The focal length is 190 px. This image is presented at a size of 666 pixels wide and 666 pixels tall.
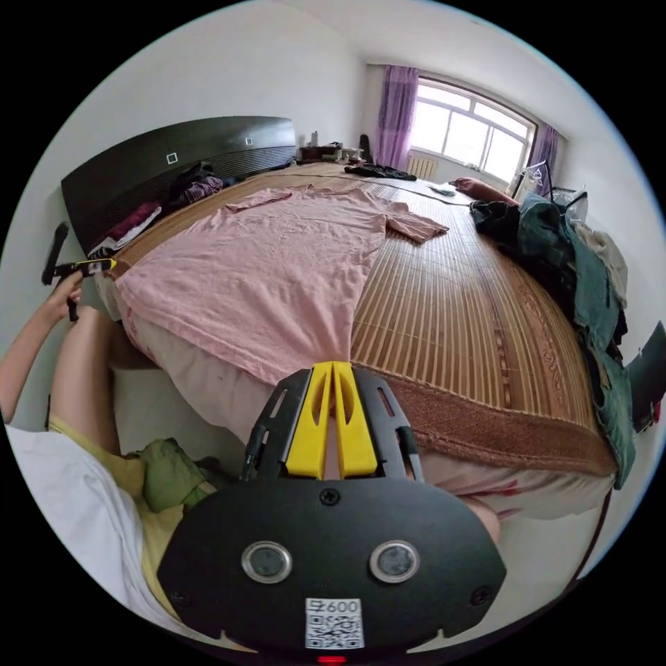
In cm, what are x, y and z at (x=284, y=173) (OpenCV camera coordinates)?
(-36.6, -132.1, 117.0)

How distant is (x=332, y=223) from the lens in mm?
518

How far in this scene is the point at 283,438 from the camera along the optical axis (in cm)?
6.7

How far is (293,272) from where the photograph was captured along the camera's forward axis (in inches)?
14.52

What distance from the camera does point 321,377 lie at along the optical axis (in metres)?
0.10

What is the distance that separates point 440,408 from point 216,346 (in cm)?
32.1

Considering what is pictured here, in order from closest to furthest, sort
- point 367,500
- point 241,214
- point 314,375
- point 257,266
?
1. point 367,500
2. point 314,375
3. point 257,266
4. point 241,214

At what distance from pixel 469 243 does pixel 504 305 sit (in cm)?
31.2

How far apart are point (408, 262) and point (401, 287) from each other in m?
0.10

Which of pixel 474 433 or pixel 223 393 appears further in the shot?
pixel 223 393

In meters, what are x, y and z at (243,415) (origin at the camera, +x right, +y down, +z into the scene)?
(-0.122, 0.103, 0.246)

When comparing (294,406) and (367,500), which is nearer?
(367,500)

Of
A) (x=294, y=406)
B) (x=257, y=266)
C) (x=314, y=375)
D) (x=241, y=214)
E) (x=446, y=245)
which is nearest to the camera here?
(x=294, y=406)

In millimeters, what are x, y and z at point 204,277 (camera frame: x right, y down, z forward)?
(-275, -140, 358)

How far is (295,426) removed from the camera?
7.3 centimetres

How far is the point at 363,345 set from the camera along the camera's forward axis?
0.885 ft

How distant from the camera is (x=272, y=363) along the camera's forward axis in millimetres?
250

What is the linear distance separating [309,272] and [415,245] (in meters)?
0.30

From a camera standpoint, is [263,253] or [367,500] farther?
[263,253]

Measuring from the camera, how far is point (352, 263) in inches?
15.39

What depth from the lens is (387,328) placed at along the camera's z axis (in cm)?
28.8

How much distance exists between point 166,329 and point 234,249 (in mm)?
259

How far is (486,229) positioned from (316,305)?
739 mm
